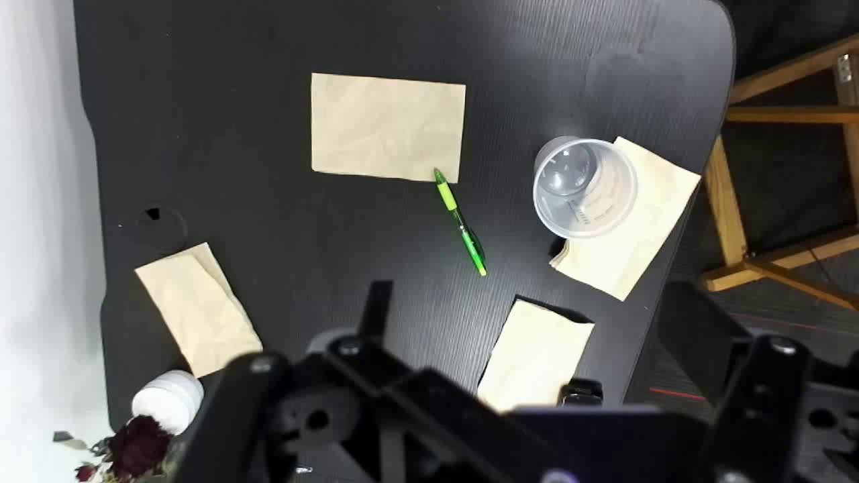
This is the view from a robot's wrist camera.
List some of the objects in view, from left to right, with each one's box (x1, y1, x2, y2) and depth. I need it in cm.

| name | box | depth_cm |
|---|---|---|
| dark red flower | [109, 416, 172, 480] | 59.0 |
| brown paper napkin | [136, 243, 262, 378] | 63.1 |
| brown paper napkin | [311, 73, 465, 183] | 54.5 |
| green pen | [434, 168, 487, 276] | 57.9 |
| brown paper napkin | [477, 300, 593, 412] | 62.8 |
| clear plastic cup | [533, 136, 638, 239] | 55.9 |
| brown paper napkin | [550, 138, 700, 301] | 57.4 |
| wooden folding chair | [702, 34, 859, 310] | 154.2 |

